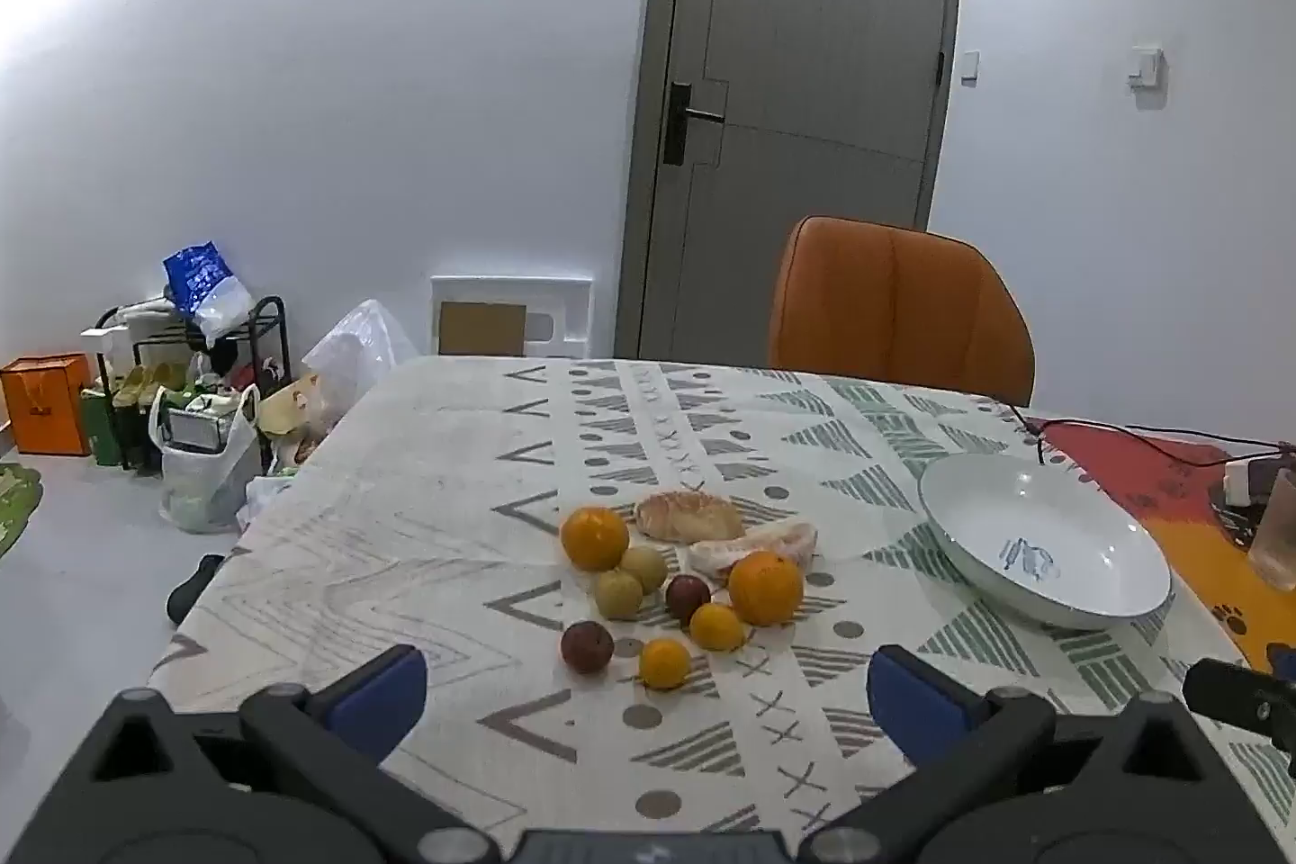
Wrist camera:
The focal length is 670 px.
Q1. Depth to the rack @ x=269, y=314, please. Use centimeters.
A1. The depth is 168.6 centimeters.

Q2. Depth to the white plate @ x=1044, y=542, please. Use centimeters.
A2. The depth is 44.7 centimeters.

Q3. Depth to the small orange fruit @ x=764, y=587, please. Use centimeters.
A3. The depth is 34.8 centimeters.

Q4. Depth to the dark red-brown round fruit @ x=584, y=643, please. Use centimeters.
A4. The depth is 30.8 centimeters.

Q5. Edge to edge, how wide is the small orange fruit @ x=764, y=587? Use centimeters.
A5. Probably around 4.0 centimeters.

